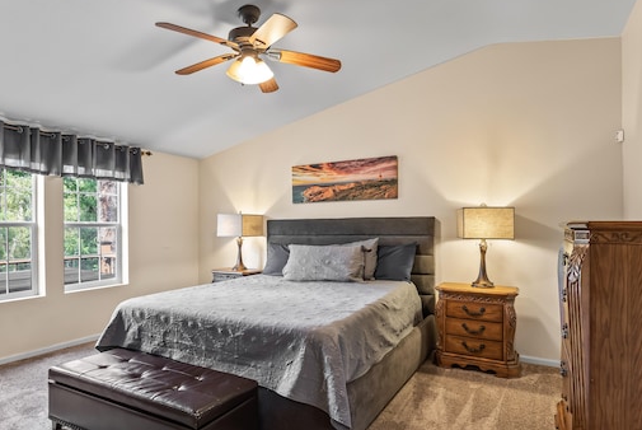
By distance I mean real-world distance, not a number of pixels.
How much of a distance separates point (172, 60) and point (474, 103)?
2725 millimetres

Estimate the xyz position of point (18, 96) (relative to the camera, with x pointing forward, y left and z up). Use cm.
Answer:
(310, 244, 96)

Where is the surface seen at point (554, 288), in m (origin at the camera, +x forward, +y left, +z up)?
(3.49, -2.04, -0.65)

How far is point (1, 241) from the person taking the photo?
3.53 metres

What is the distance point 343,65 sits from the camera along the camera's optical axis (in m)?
3.65

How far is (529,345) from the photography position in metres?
3.58

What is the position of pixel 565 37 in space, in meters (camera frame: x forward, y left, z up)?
(3.44, -2.02, 1.47)

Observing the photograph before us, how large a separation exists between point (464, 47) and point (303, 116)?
183cm

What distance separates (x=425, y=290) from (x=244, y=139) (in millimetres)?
2918

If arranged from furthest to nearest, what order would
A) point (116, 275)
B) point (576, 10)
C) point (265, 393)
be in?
point (116, 275) → point (576, 10) → point (265, 393)

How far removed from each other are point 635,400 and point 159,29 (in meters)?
3.37

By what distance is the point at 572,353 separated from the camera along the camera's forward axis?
194cm

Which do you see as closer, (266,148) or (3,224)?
(3,224)

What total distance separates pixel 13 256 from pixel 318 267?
292cm

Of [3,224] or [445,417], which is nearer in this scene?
[445,417]

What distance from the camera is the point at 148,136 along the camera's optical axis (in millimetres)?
4433

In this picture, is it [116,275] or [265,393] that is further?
[116,275]

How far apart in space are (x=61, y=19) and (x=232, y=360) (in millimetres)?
2346

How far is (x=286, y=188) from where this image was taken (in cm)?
483

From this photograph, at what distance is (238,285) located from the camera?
3.49 meters

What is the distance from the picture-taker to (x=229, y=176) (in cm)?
527

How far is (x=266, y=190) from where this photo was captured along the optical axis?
498 centimetres

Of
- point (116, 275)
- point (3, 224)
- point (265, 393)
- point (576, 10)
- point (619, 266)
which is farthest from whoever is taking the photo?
point (116, 275)
